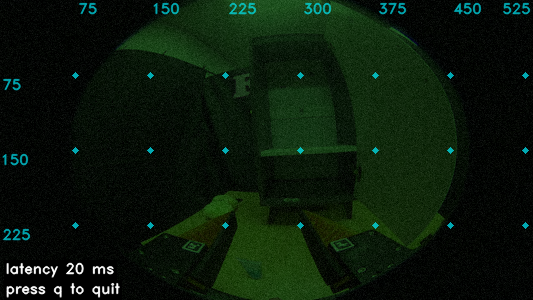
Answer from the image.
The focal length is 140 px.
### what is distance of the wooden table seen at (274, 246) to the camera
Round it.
About 0.32 metres.

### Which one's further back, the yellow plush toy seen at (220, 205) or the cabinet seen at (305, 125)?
the cabinet

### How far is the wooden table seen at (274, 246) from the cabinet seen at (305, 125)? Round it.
The distance is about 0.63 metres.

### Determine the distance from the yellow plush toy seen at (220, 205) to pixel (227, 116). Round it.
Estimated: 0.83 metres.

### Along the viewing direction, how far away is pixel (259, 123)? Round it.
Maybe 0.45 metres.

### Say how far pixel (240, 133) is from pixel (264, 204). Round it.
Just about 0.75 metres.

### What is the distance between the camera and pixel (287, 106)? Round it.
0.68 metres or so.

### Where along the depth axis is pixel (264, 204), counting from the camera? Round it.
I'd say 0.42 metres.

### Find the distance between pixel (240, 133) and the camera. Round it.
Depth: 1.03 metres.

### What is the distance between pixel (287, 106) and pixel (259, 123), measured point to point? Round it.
Just about 0.32 metres.

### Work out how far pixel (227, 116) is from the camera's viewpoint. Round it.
It's 1.05 metres away.

